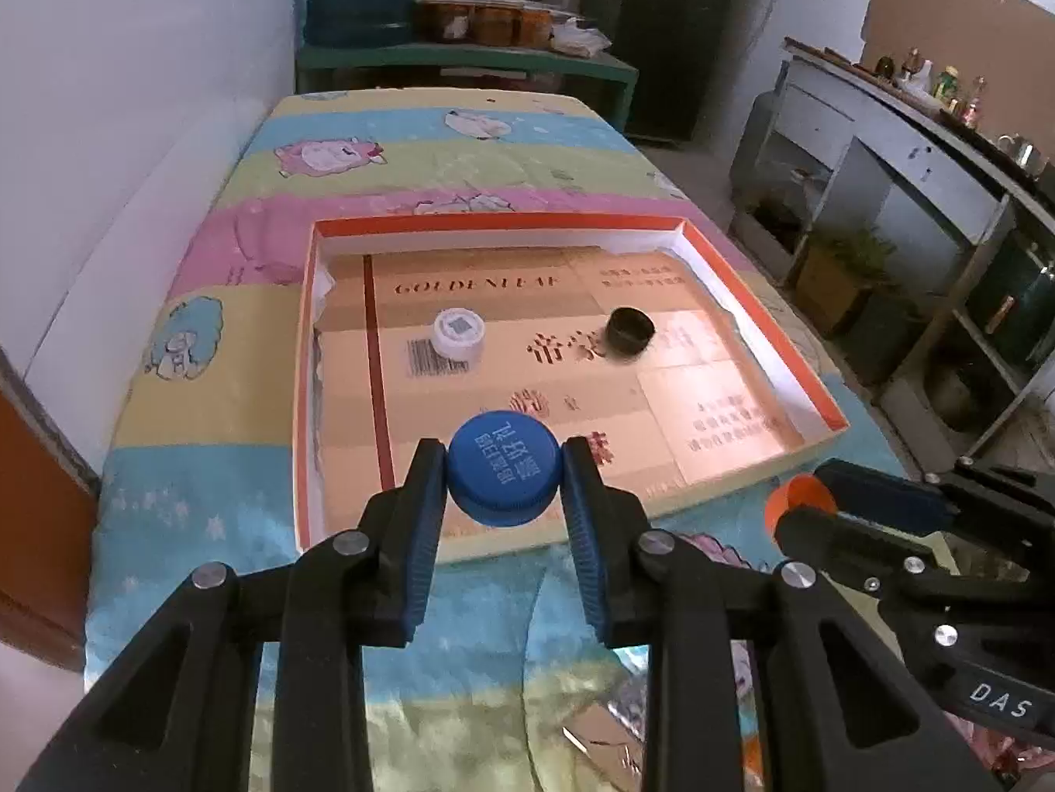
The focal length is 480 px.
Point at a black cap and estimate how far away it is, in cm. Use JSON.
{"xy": [629, 330], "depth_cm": 29.3}
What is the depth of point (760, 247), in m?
1.46
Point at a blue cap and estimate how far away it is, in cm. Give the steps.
Position in the image: (504, 464)
Edges: (503, 410), (503, 526)
Apparent size = 526 - 410 = 116 px
Physical size ≈ 3.0 cm
Distance from the camera = focal length · physical size / apparent size = 480 · 3.0 / 116 = 12.4 cm
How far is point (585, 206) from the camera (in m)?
0.44
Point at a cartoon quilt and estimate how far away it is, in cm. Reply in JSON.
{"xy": [470, 709], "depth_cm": 14.0}
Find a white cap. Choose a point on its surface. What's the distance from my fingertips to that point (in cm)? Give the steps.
Where the fingertips would meet: pixel (503, 451), depth ≈ 13.1 cm
White cap: pixel (456, 337), depth ≈ 25.7 cm
Ahead = object depth - fingertip depth = 25.7 - 13.1 = 12.6 cm
Right of the fingertips ≈ -2.6 cm
Down from the fingertips ≈ -2.9 cm
Distance = √(ahead² + right² + down²) = √(12.6² + (-2.6)² + (-2.9)²) = 13.2 cm
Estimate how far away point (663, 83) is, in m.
1.98
